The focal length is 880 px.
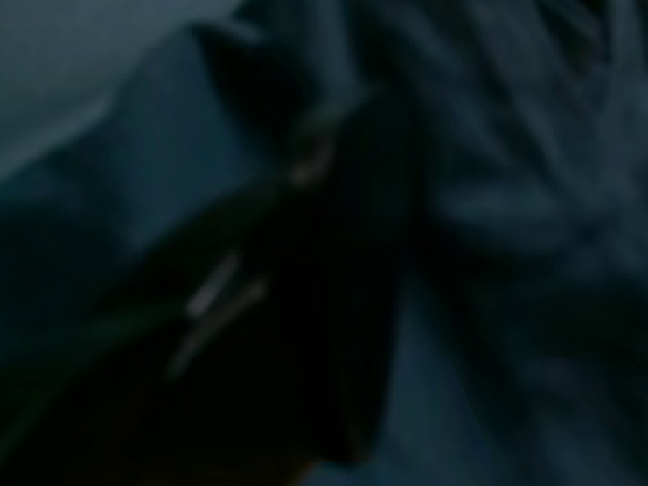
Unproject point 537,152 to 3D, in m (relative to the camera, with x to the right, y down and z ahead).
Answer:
(0.049, -0.021, 0.201)

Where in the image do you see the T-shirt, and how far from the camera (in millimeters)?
(521, 37), 203 millimeters

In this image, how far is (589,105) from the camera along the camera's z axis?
0.205 metres

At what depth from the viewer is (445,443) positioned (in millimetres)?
200

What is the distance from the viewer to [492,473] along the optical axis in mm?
201

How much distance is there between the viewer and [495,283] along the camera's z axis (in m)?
0.202

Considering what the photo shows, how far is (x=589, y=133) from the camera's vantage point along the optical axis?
0.204m

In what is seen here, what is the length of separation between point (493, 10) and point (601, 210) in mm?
54

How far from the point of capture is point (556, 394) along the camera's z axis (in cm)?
20.5

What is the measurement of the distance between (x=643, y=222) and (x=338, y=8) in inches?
3.42

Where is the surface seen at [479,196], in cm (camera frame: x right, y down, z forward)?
(3.5, -1.1, 19.9)

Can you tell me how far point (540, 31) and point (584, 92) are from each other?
1.8cm

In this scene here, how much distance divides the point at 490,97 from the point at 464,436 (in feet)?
0.257

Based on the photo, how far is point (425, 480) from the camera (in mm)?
196

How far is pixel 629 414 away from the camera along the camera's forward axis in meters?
0.208
